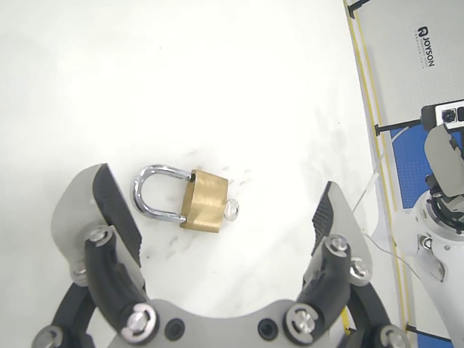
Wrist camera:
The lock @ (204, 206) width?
Probably around 4.2 centimetres.
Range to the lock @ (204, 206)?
Roughly 16.6 centimetres from the viewpoint.
